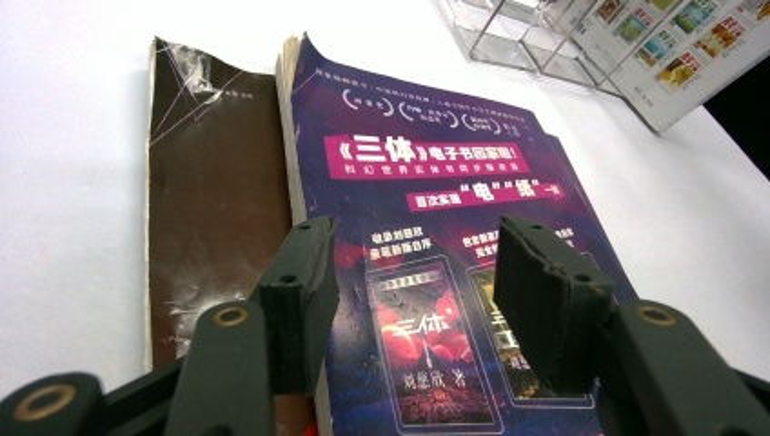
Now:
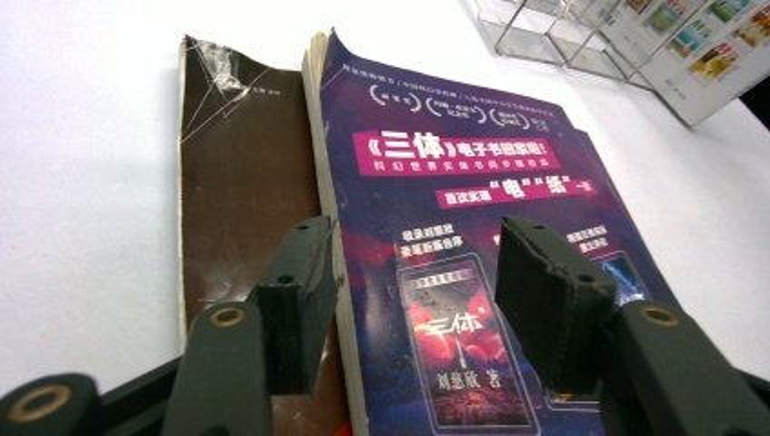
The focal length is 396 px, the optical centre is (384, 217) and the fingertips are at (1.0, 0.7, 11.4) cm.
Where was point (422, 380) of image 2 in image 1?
[388, 380]
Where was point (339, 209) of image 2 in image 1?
[308, 212]
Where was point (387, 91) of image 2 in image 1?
[360, 96]
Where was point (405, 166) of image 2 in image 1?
[376, 169]
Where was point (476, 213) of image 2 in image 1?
[446, 216]
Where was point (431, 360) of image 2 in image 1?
[397, 360]
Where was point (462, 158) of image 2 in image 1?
[433, 162]
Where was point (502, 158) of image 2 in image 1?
[473, 162]
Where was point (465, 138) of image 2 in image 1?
[437, 143]
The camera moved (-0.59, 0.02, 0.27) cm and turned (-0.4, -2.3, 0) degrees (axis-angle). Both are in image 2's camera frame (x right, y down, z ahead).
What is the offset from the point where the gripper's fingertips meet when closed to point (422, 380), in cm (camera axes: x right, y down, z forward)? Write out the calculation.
Match in image 1: (388, 380)
Lens distortion: small
Corrected for the turn = (388, 380) rotated by (0.4, 2.3, 0) degrees = (404, 377)
Parallax in x = 404 − 422 = -18 px
Pixels from centre = 404 − 384 = 20 px
Depth = (focal length × move right − pixels from centre × move ahead) / parallax = (396 × (-0.59) − 20 × 0.27) / (-18) = (-233.64 − 5.4) / (-18) = -239.04 / (-18) = 13.3 cm
Right of the camera = (x − centre x) × depth / focal length = (422 − 384) × 13.3 / 396 = 1.3 cm
Down from the camera = (y − centre y) × depth / focal length = (380 − 217) × 13.3 / 396 = 5.5 cm
From the fingertips = (right, down, depth) − fingertips = (1.3, 5.5, 13.3) − (1.0, 0.7, 11.4) = (0.3, 4.8, 1.9) cm
Would the fingertips close on that exact spot? no
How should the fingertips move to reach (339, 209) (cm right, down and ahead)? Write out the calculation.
Match in image 1: (308, 212)
Lens distortion: small
Corrected for the turn = (308, 212) rotated by (0.4, 2.3, 0) degrees = (324, 209)
Parallax in x = 324 − 339 = -15 px
Pixels from centre = 324 − 384 = -60 px
Depth = (focal length × move right − pixels from centre × move ahead) / parallax = (396 × (-0.59) − (-60) × 0.27) / (-15) = (-233.64 − (-16.2)) / (-15) = -217.44 / (-15) = 14.5 cm
Right of the camera = (x − centre x) × depth / focal length = (339 − 384) × 14.5 / 396 = -1.6 cm
Down from the camera = (y − centre y) × depth / focal length = (209 − 217) × 14.5 / 396 = -0.3 cm
From the fingertips = (right, down, depth) − fingertips = (-1.6, -0.3, 14.5) − (1.0, 0.7, 11.4) = (-2.6, -1.0, 3.1) cm
Would the fingertips close on that exact spot? no
